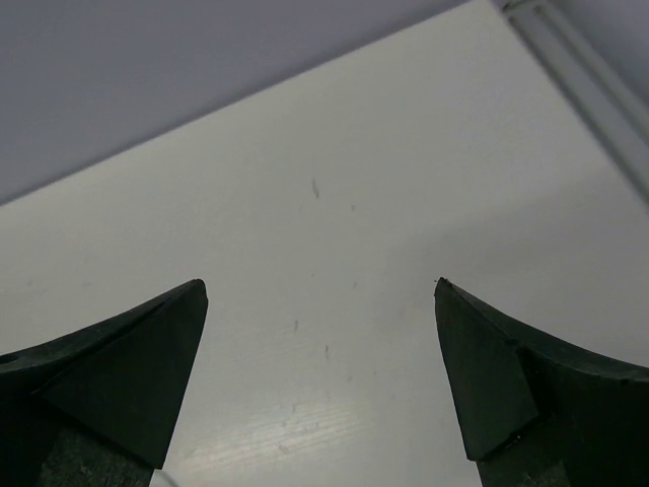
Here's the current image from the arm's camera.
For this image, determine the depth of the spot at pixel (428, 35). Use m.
0.454 metres
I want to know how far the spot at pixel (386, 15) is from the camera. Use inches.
17.7 inches
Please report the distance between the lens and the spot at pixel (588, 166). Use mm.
333 millimetres
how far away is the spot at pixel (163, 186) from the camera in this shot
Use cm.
47.6 centimetres
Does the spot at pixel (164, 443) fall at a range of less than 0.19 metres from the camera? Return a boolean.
True
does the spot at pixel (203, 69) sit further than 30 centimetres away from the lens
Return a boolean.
True
